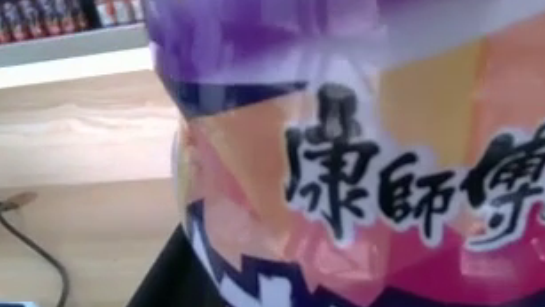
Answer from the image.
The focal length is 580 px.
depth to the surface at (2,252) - 572 millimetres
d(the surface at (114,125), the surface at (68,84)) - 60 millimetres
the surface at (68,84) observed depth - 620 millimetres
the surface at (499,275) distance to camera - 59 millimetres
